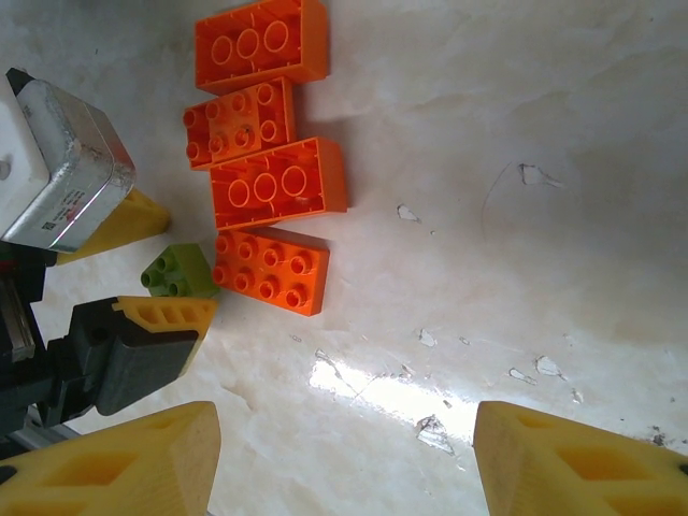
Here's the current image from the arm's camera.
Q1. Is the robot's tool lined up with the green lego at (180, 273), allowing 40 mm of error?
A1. Nope

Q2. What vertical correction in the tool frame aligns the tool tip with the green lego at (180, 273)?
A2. 31 mm down

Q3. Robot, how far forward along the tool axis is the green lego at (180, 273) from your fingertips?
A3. 132 mm

